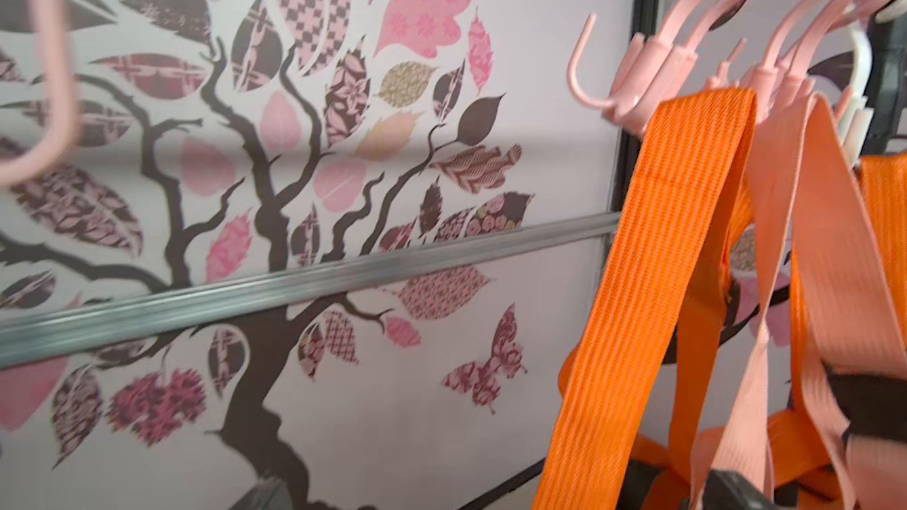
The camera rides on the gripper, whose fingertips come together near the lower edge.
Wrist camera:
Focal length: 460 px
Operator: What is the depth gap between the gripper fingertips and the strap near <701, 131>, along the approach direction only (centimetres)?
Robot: 13.8 centimetres
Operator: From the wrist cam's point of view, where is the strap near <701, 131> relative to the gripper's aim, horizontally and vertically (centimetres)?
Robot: Right 9.2 centimetres and up 4.1 centimetres
